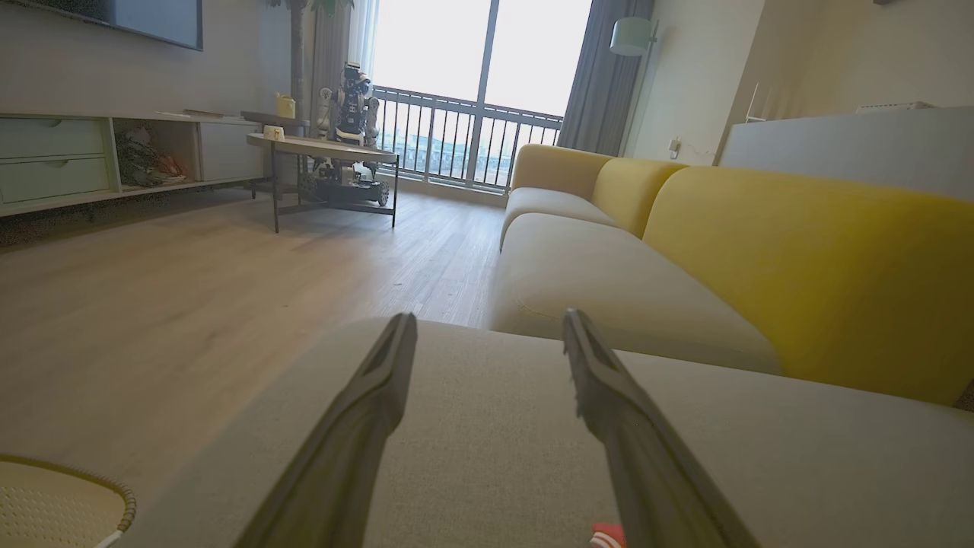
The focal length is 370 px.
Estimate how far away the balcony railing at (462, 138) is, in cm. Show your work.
Real size ≈ 78.0 cm
Endpoints: (455, 183), (468, 101)
Size in pixels = √((468 − 455)² + (183 − 101)²) = 83 px
Distance from the camera = focal length × real size ÷ size in pixels = 370 × 78.0 ÷ 83 = 347.7 cm
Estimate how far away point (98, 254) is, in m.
1.36
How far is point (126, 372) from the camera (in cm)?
84.3
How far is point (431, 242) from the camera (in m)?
2.12
